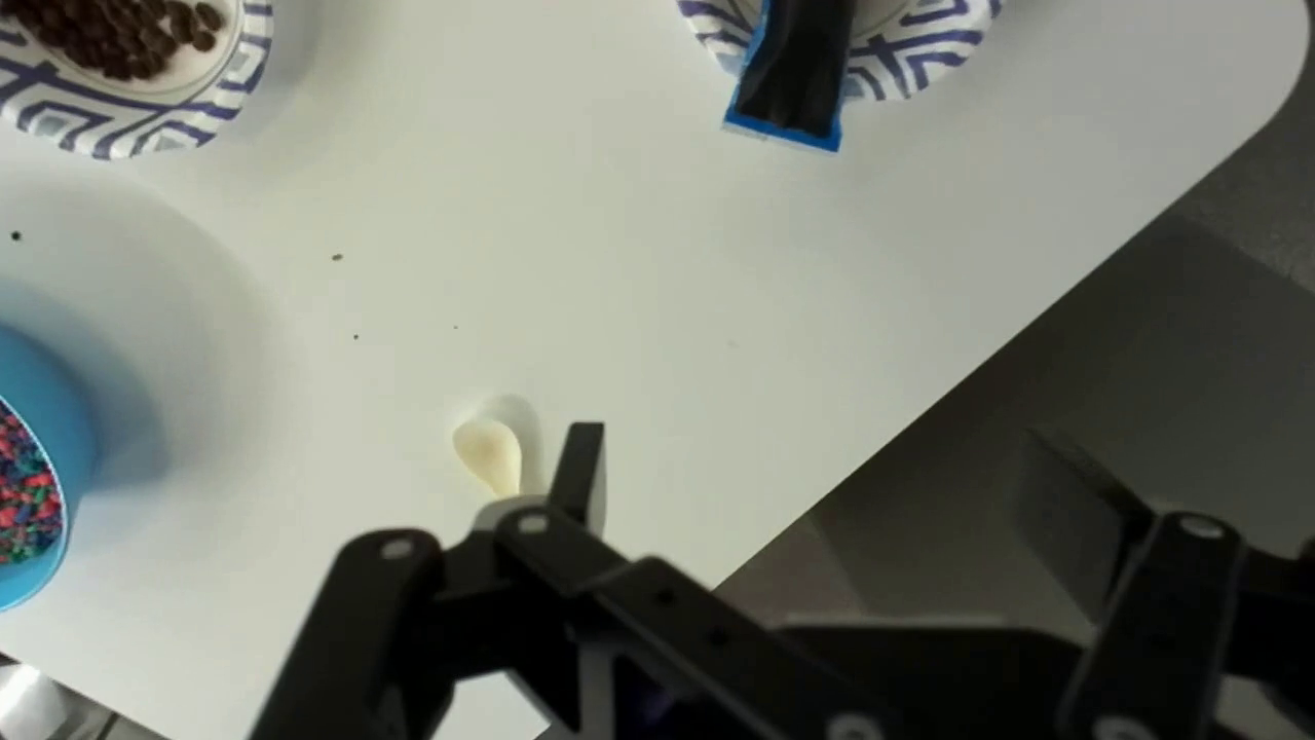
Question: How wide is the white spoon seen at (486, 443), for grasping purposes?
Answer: Approximately 46 millimetres.

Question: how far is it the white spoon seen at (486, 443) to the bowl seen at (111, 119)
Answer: It comes to 223 millimetres.

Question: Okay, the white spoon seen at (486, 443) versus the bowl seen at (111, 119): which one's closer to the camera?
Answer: the bowl

